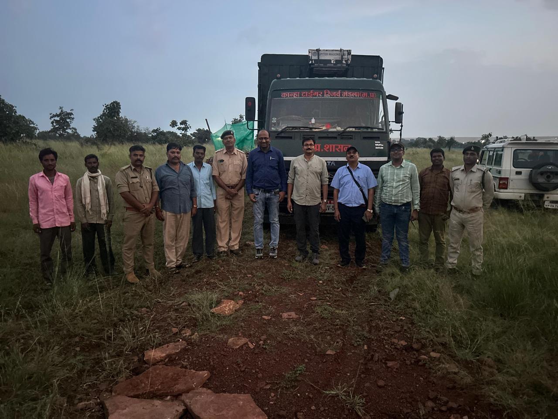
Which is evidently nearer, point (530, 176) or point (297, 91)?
point (297, 91)

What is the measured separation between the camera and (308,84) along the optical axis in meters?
6.28

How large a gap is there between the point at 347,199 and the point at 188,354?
9.24 ft

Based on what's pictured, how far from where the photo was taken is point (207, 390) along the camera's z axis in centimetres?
252

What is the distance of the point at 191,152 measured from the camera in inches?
699

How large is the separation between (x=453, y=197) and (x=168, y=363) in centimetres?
365

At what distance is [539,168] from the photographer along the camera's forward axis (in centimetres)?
749

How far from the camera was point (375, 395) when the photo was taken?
250 centimetres

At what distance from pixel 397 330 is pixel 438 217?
6.38 feet

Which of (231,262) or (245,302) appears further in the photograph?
(231,262)

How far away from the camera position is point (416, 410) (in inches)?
93.3

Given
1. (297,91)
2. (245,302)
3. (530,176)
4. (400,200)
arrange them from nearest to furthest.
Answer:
(245,302) → (400,200) → (297,91) → (530,176)

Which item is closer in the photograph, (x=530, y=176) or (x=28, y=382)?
(x=28, y=382)

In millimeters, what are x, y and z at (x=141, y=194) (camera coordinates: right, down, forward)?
(-1647, -186, 4512)

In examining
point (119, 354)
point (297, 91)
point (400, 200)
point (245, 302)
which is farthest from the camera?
point (297, 91)

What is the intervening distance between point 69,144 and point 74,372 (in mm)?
16049

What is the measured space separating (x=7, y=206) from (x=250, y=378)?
283 inches

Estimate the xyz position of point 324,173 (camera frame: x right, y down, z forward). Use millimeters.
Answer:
(611, -487, 5090)

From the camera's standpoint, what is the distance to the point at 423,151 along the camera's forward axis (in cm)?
3219

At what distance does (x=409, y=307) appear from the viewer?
375 centimetres

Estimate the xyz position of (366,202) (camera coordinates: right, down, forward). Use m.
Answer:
(1.16, -0.10, 4.96)

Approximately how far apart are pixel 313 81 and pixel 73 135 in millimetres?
22139

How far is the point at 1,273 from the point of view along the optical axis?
452 centimetres
